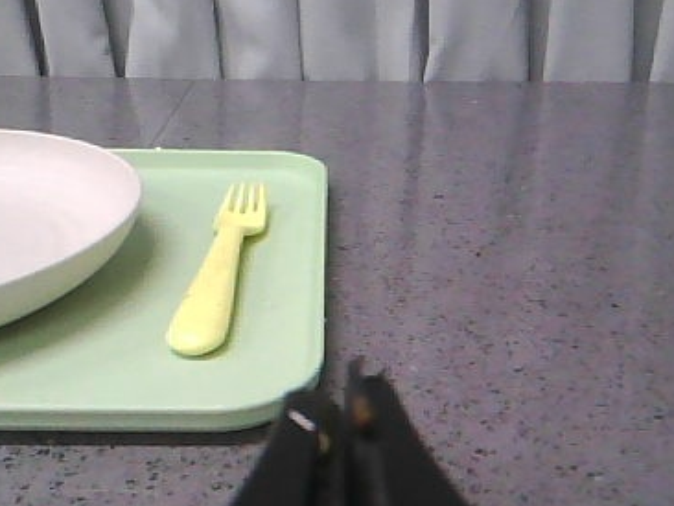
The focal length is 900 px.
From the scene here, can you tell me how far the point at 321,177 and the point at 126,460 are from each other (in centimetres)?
24.4

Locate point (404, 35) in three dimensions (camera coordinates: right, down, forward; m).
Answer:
(0.055, -0.177, 0.731)

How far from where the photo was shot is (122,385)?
0.32 meters

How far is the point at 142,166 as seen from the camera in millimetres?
524

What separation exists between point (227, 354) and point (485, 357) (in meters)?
0.10

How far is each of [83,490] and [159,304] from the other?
114mm

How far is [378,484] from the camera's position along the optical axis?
0.09m

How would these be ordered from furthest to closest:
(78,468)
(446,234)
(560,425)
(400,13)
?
1. (400,13)
2. (446,234)
3. (560,425)
4. (78,468)

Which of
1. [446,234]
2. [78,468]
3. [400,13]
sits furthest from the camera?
[400,13]

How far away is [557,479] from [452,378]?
0.06m

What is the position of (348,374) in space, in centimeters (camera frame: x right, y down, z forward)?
(0.4, 4.2, 31.9)

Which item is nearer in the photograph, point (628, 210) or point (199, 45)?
point (628, 210)

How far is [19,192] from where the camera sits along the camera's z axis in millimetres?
475

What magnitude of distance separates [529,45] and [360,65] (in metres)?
0.14

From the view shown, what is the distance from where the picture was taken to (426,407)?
0.31 metres

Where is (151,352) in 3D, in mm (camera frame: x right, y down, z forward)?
(-68, 36, 336)

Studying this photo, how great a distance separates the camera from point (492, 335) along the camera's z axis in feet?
1.16

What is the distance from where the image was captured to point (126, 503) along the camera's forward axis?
0.26 metres

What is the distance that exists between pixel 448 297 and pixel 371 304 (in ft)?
0.11

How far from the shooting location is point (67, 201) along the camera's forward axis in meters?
0.46

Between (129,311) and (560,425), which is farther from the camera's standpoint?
(129,311)

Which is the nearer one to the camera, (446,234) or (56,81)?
(446,234)

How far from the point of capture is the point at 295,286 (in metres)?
0.39
